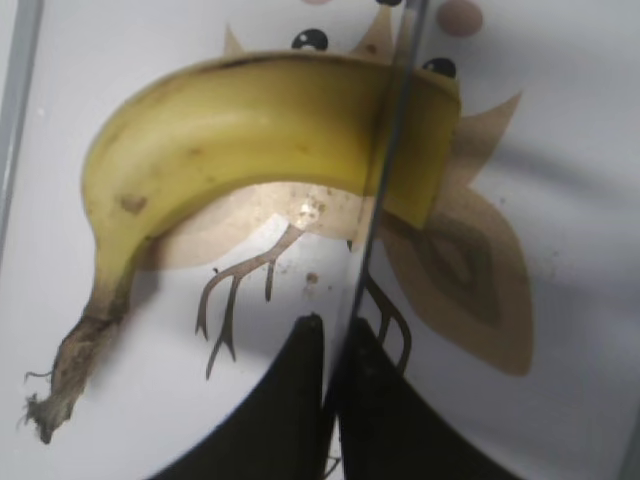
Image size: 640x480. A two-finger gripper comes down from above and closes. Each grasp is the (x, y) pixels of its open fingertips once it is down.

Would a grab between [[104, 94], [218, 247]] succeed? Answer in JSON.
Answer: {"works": true}

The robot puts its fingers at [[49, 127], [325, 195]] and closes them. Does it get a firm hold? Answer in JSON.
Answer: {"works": false, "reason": "finger_hits_object"}

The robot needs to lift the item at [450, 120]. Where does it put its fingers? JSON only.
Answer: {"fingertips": [[101, 95], [209, 252]]}

